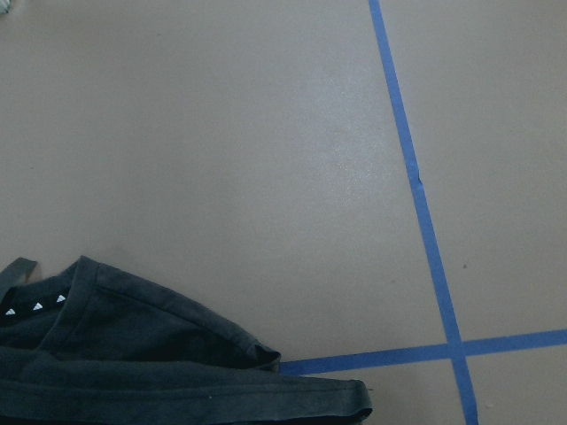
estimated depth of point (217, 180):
34.3 centimetres.
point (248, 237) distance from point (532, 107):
26.8 centimetres.
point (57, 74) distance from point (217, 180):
20.0 centimetres.
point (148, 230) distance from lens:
32.9 centimetres.
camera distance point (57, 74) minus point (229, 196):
5.6 centimetres.
